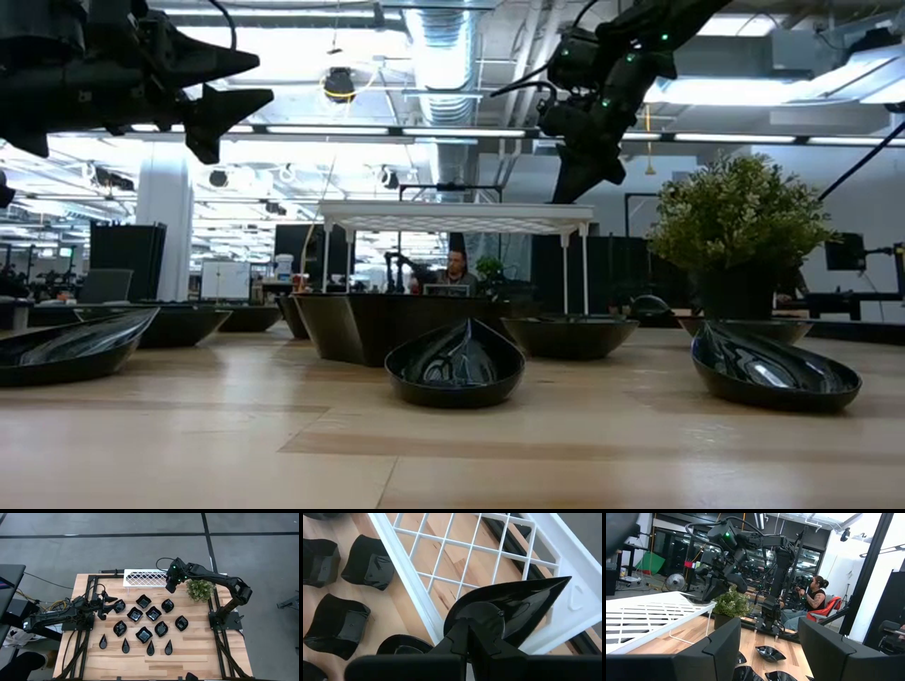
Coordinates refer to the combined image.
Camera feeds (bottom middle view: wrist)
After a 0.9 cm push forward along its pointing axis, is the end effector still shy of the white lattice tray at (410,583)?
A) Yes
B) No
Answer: A) Yes
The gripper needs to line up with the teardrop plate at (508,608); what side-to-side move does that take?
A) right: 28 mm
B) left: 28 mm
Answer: A) right: 28 mm
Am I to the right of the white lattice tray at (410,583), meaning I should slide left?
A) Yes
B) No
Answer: A) Yes
